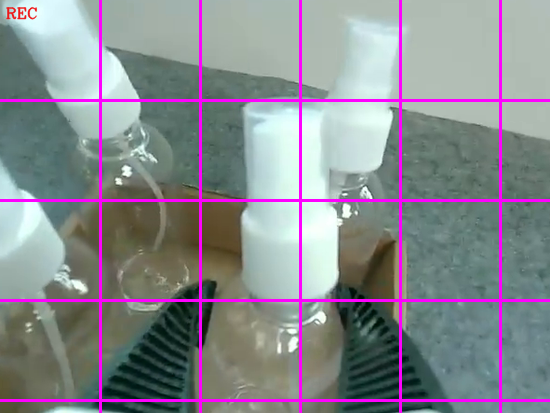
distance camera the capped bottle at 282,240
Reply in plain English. Maybe 0.088 meters.
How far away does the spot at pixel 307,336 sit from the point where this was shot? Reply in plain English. It's 0.105 meters away.
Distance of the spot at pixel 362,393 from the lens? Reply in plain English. The depth is 0.081 meters.
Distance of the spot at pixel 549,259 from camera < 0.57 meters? Yes
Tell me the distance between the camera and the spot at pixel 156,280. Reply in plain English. 0.218 meters, roughly.
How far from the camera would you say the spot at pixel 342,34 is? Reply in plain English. Close to 0.309 meters.
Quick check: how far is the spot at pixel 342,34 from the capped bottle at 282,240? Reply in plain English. I get 0.262 meters.
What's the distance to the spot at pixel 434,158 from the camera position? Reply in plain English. About 0.304 meters from the camera.
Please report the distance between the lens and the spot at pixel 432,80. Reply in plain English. Depth: 0.317 meters.
